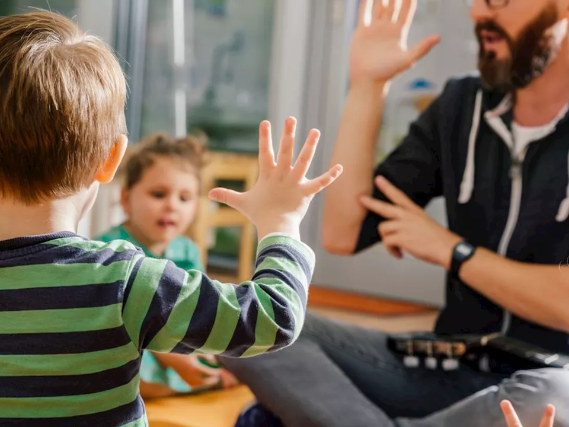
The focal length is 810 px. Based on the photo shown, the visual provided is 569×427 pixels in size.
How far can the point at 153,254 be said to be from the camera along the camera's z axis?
188 centimetres

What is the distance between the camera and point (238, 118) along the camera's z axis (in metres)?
3.75

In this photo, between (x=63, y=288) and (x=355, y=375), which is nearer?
(x=63, y=288)

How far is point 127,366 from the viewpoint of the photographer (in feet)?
2.54

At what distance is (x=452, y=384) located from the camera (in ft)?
4.55

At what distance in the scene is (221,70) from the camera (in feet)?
12.3

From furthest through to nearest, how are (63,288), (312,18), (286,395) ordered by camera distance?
(312,18) > (286,395) > (63,288)

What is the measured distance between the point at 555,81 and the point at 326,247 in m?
0.55

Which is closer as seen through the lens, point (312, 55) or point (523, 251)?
point (523, 251)

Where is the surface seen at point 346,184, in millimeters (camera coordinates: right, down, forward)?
(123, -58, 1609)

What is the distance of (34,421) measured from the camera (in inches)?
29.5

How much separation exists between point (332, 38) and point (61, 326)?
276 cm

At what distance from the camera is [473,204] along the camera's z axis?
5.02 ft

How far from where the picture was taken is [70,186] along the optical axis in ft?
2.62

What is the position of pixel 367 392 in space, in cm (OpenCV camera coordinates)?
(15, 32, 143)

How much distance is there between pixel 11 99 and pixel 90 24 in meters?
2.57

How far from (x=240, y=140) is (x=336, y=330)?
7.64 ft

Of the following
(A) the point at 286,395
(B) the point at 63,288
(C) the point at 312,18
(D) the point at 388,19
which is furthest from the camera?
(C) the point at 312,18

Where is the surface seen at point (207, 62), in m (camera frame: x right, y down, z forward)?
(-0.36, -0.70, 3.75)

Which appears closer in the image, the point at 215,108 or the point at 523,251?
the point at 523,251

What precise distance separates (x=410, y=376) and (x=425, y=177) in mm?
420

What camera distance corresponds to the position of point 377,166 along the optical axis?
166 centimetres

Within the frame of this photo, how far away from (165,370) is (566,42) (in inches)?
39.9
